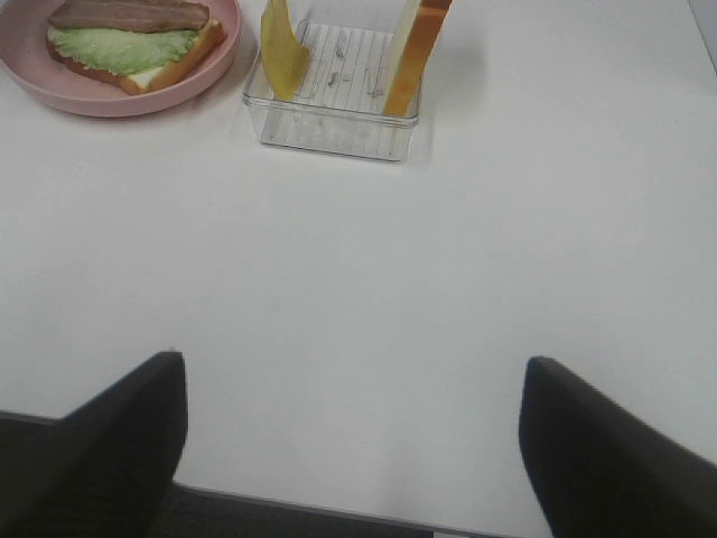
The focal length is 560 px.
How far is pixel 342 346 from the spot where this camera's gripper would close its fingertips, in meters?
0.235

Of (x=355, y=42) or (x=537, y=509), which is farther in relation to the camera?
(x=355, y=42)

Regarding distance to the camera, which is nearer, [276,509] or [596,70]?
[276,509]

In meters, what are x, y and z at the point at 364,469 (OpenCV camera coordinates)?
(0.003, 0.122, 0.313)

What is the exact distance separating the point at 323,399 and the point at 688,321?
0.809 ft

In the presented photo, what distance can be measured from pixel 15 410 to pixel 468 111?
0.392 m

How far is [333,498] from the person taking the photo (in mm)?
304

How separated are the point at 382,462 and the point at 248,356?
102 mm

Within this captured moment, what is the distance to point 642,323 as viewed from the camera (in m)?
0.372

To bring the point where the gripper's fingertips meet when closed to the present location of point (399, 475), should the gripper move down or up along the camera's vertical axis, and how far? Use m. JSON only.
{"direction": "down", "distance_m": 0.094}

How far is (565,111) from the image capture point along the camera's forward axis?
1.594 feet

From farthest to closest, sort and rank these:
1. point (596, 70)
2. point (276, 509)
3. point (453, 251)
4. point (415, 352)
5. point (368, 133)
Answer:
point (596, 70), point (368, 133), point (453, 251), point (415, 352), point (276, 509)

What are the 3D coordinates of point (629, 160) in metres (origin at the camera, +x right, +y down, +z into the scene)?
(0.218, -0.072, 0.456)

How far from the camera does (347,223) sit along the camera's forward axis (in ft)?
1.339

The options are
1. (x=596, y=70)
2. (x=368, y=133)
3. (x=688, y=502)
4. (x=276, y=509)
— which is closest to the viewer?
(x=688, y=502)

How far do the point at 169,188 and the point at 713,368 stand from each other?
388 millimetres

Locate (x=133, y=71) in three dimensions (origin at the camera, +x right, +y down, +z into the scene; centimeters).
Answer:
(-18.1, -14.4, 45.4)

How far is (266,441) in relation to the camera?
0.319m

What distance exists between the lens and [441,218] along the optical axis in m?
0.415

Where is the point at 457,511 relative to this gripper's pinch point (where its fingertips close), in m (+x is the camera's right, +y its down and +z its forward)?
(0.053, 0.109, 0.183)

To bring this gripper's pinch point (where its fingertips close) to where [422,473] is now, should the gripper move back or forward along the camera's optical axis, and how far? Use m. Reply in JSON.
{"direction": "forward", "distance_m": 0.193}

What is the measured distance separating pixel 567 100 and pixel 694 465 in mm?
465

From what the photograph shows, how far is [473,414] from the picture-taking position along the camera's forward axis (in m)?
0.333

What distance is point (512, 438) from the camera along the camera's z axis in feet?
1.069

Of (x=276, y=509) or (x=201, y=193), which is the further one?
(x=201, y=193)

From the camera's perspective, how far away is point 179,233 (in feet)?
1.301
